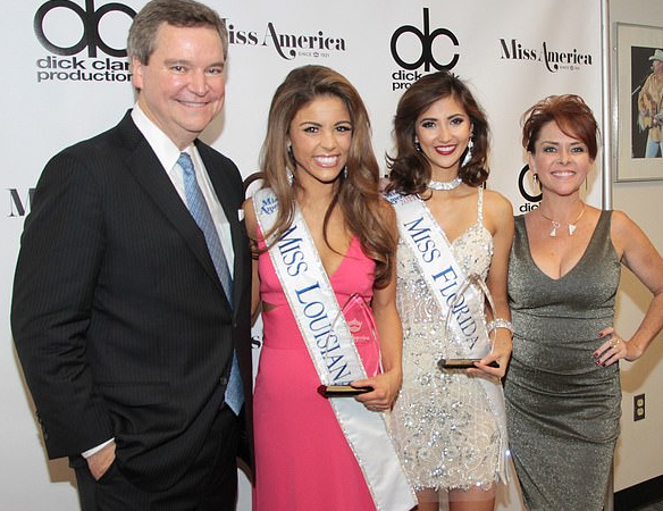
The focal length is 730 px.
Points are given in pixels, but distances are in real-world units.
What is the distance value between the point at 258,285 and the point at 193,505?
0.60 metres

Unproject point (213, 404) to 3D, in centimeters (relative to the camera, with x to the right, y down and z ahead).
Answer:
(-26, 33, 163)

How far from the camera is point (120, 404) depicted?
5.01 feet

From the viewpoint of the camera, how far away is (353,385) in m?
1.80

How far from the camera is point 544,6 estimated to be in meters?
2.81

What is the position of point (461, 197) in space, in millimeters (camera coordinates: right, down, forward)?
(378, -170, 2115)

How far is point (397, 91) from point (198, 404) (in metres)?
1.38

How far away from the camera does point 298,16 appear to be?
90.3 inches

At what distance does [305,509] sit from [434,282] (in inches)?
27.3

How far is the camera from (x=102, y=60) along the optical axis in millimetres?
2034

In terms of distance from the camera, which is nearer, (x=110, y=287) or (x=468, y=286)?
(x=110, y=287)

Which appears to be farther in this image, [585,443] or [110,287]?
[585,443]

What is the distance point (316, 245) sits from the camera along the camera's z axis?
6.31 feet

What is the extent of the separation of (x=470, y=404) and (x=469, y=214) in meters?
0.53

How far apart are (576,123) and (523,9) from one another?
0.85 m

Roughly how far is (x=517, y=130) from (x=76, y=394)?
76.3 inches

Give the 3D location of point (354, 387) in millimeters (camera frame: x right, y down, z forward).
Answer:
(57, 323, 1779)

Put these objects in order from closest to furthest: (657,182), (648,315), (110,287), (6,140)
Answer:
(110,287)
(6,140)
(648,315)
(657,182)

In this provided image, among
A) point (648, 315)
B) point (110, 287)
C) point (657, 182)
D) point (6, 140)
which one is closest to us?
point (110, 287)

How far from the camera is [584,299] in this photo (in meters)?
2.10

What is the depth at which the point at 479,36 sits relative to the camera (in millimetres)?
2678

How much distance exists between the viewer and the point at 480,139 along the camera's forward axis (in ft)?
6.98

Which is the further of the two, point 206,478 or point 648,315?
point 648,315
